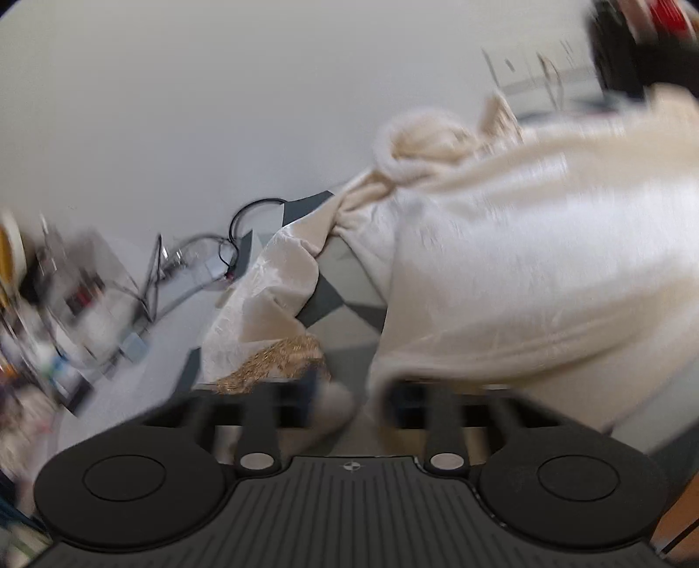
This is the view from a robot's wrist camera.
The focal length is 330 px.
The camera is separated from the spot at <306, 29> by 39.9 centimeters.
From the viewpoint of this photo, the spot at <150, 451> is 5.7 centimeters away.
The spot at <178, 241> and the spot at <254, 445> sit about 62.9 centimeters from each other.
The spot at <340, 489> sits 5.4 centimeters from the camera.
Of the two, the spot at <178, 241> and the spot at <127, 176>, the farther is the spot at <178, 241>.
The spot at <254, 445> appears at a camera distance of 6.6 centimeters.
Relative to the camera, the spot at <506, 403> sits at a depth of 8.3 centimeters.
